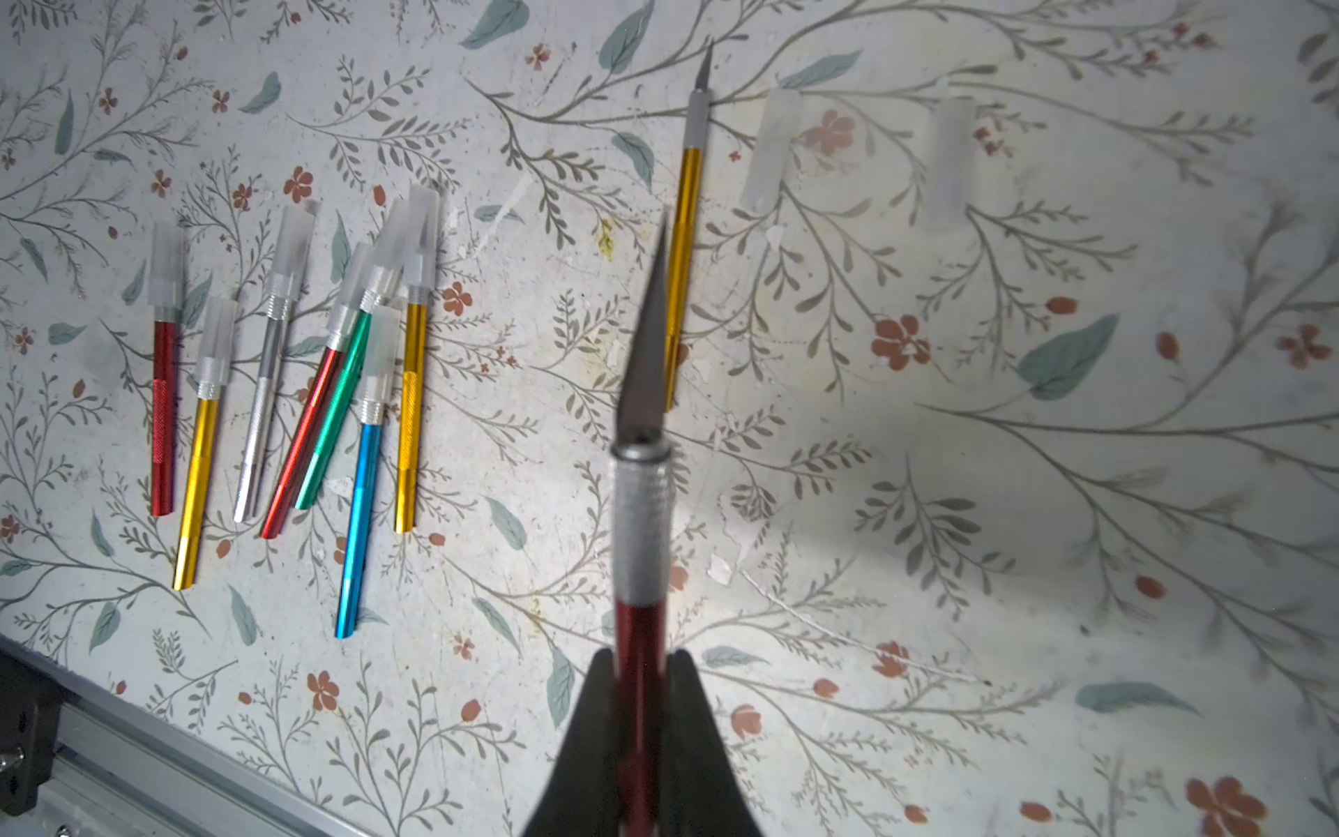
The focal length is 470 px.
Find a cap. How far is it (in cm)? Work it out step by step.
Pixel: (164, 294)
Opposite edges: (162, 320), (172, 223)
Apparent size = sqrt((172 - 162)^2 + (320 - 223)^2) = 98 px
Actual size: about 4.8 cm
Depth = focal length * actual size / apparent size = 470 * 4.8 / 98 = 23.0 cm
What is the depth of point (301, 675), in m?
0.226
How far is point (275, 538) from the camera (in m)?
0.230
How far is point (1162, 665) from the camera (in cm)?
14.7
